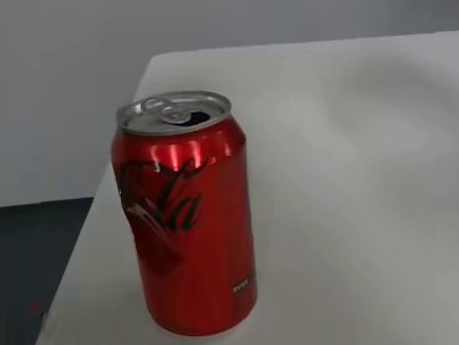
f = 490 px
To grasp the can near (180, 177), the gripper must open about 60 millimeters.
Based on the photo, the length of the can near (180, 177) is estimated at 129 millimeters.
